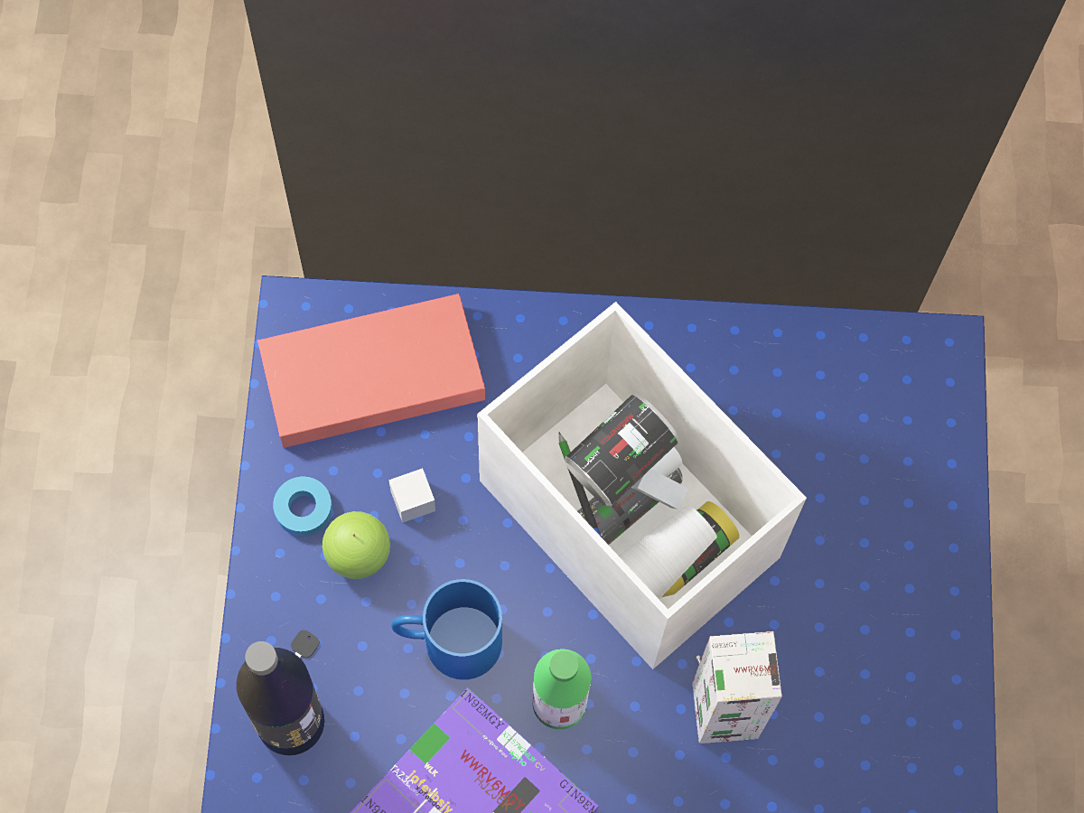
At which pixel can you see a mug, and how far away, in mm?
(459, 629), 2300 mm

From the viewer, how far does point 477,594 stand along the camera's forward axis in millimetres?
2249

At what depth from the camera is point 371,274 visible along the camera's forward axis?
2.938 meters

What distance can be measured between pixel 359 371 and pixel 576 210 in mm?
482

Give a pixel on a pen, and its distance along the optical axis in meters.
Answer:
[579, 489], 2.291 meters

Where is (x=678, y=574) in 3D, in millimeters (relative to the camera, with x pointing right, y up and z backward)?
(151, -186, -2230)

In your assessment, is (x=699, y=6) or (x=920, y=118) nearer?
(x=699, y=6)

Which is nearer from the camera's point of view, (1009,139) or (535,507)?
(535,507)

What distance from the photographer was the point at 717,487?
2.330 m

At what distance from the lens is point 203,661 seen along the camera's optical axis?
2993 millimetres

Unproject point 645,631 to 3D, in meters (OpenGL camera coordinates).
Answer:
(0.113, -0.245, -2.201)

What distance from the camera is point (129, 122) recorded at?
3.314 meters

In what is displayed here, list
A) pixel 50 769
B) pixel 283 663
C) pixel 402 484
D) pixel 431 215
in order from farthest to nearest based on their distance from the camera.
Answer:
pixel 50 769 > pixel 431 215 > pixel 402 484 > pixel 283 663

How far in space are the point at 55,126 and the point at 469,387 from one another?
4.128ft

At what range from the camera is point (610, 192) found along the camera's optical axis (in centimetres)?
265.9

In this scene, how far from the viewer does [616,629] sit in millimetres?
2304

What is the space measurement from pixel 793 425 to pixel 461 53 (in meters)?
0.587

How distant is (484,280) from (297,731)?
3.162 ft

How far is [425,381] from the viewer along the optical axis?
237.0cm
